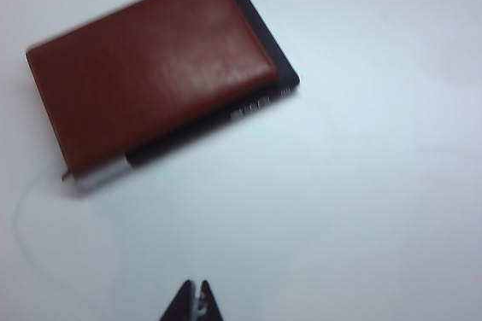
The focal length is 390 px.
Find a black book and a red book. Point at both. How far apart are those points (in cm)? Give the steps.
Black book: at (263, 29), depth ≈ 42.1 cm
Red book: at (152, 67), depth ≈ 39.2 cm
Gap in the image plane ≈ 12.4 cm
Depth gap = 42.1 − 39.2 = 2.9 cm
Straight-line distance = √(gap in the image plane² + depth gap²) = √(12.4² + 2.9²) = 12.7 cm
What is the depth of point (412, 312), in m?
0.348
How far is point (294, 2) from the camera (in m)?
0.457
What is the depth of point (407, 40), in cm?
43.1
